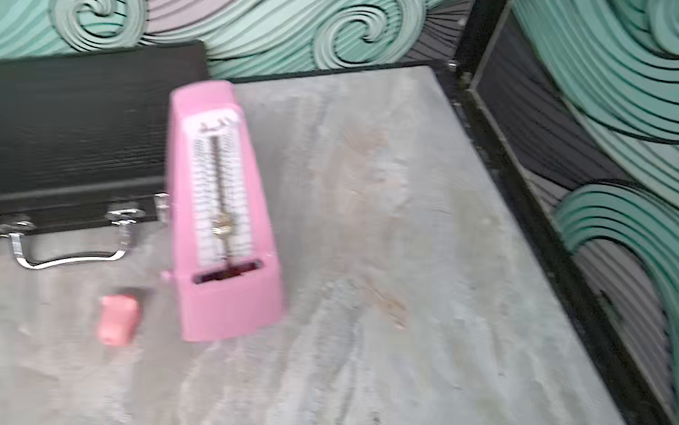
Find the depth of the pink metronome at pixel [223, 221]. Measure in cm.
Answer:
The depth of the pink metronome at pixel [223, 221] is 33.3 cm.
Find the depth of the surface at [601, 386]. Measure in cm.
Answer:
The depth of the surface at [601, 386] is 46.0 cm.
Find the depth of the surface at [481, 227]. Measure in cm.
Answer:
The depth of the surface at [481, 227] is 53.6 cm.
Find the depth of the surface at [210, 344]. Measure in cm.
Answer:
The depth of the surface at [210, 344] is 39.5 cm.
Find the depth of the surface at [440, 306]. Measure in cm.
Answer:
The depth of the surface at [440, 306] is 47.0 cm.
